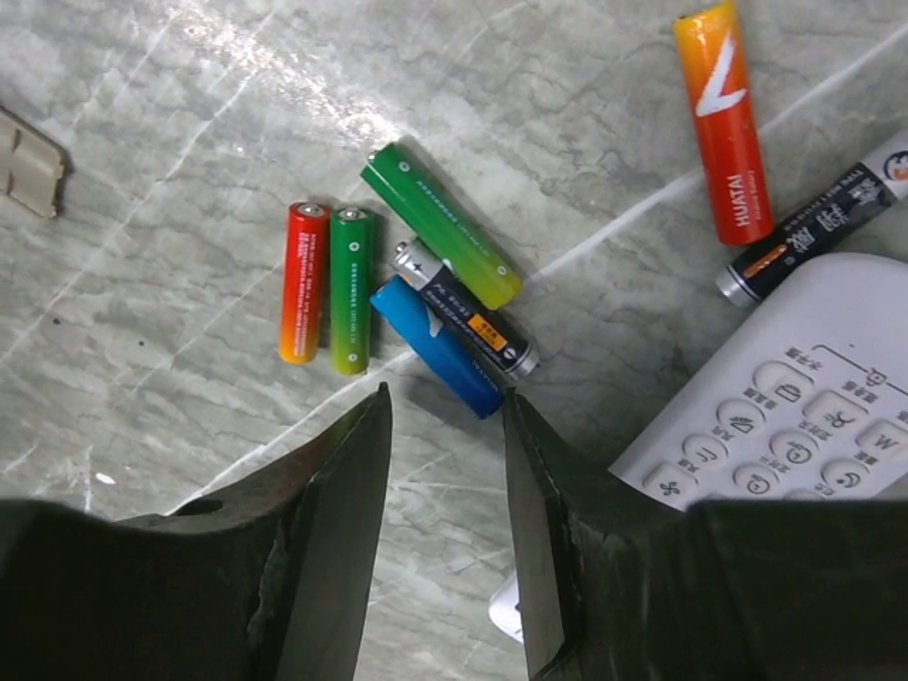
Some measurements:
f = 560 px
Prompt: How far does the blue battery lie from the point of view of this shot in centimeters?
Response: roughly 13.6cm

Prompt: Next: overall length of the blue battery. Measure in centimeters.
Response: roughly 4.2cm

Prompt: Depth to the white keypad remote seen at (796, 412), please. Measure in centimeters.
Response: roughly 11.1cm

